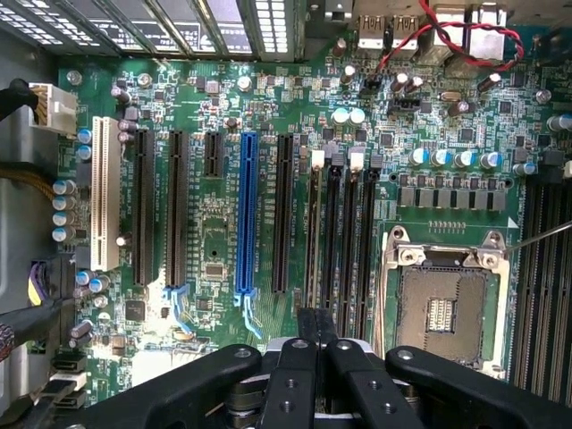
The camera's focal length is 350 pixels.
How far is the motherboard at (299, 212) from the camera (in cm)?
20.2
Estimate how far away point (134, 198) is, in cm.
19.8
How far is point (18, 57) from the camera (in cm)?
18.3
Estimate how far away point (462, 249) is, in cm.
19.9
